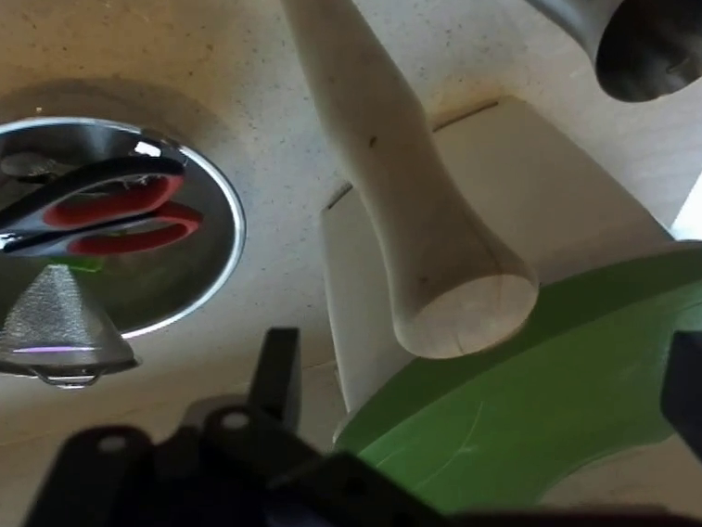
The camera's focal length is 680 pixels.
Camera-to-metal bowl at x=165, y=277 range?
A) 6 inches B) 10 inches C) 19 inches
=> C) 19 inches
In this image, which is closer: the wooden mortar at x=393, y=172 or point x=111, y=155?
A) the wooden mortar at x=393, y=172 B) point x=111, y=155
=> A) the wooden mortar at x=393, y=172
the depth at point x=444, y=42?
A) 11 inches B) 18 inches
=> B) 18 inches
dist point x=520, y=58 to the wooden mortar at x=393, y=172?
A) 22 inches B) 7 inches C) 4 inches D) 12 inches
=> D) 12 inches
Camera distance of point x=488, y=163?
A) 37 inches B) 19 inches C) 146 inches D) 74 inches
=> B) 19 inches
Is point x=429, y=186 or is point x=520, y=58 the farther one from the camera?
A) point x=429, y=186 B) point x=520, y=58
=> B) point x=520, y=58
